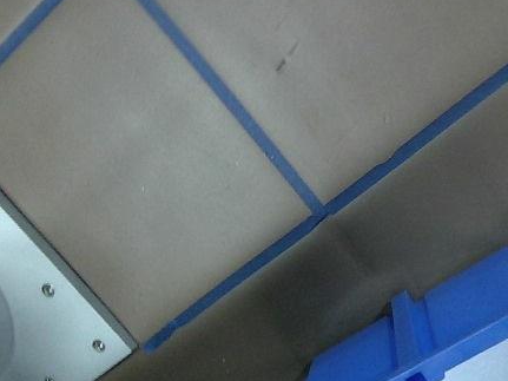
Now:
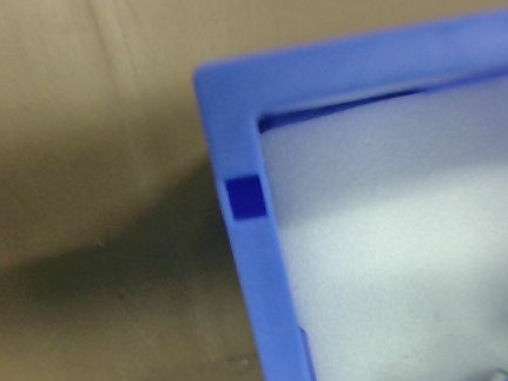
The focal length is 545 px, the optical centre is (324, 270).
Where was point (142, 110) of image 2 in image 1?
out of view
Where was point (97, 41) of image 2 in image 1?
out of view
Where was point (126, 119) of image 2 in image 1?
out of view
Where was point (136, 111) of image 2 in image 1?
out of view
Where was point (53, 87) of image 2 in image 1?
out of view
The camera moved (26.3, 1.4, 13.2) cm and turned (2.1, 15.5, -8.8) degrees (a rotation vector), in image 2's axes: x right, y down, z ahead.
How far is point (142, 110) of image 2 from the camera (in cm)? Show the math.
Same point in image 1: out of view, so can't triangulate
Estimated depth ≈ 22.0 cm
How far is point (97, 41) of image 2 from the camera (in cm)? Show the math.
Same point in image 1: out of view, so can't triangulate
Estimated depth ≈ 21.2 cm
